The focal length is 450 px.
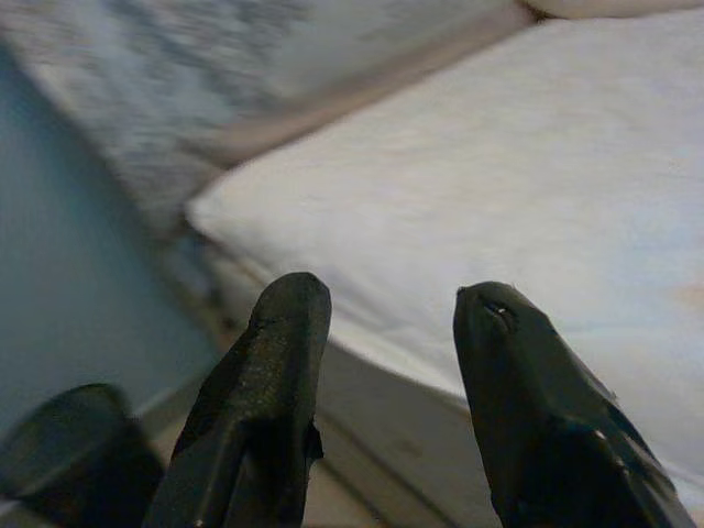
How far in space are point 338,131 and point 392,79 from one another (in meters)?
0.210

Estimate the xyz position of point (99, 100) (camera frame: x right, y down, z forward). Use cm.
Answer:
(-37.6, -24.2, 64.0)

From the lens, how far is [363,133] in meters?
0.828

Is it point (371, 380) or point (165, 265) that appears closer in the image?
point (371, 380)

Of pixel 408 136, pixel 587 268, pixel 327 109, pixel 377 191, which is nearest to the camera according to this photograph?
pixel 587 268

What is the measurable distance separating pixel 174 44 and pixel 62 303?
0.533m

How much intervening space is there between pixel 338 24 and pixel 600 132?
0.546m

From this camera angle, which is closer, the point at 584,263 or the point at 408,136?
the point at 584,263

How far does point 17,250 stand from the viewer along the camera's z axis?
0.791 meters

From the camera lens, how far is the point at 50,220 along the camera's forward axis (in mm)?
809

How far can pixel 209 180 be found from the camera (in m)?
0.803

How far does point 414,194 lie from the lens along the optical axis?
59.5 cm

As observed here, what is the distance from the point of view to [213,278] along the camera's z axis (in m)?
0.825

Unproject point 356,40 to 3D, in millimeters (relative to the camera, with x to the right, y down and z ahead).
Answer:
(0, -465, 905)

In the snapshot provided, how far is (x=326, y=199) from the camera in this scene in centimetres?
64.6

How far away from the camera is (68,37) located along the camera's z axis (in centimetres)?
63.2

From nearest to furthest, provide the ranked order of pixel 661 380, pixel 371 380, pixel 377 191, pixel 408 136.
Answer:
pixel 661 380 < pixel 371 380 < pixel 377 191 < pixel 408 136

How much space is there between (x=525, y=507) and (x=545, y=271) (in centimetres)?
39.1

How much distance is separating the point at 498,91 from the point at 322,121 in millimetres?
349

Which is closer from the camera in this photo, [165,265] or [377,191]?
[377,191]

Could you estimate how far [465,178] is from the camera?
0.598m

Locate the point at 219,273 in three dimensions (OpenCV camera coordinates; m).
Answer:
(-0.245, 0.013, 0.790)

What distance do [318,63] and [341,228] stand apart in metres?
0.465
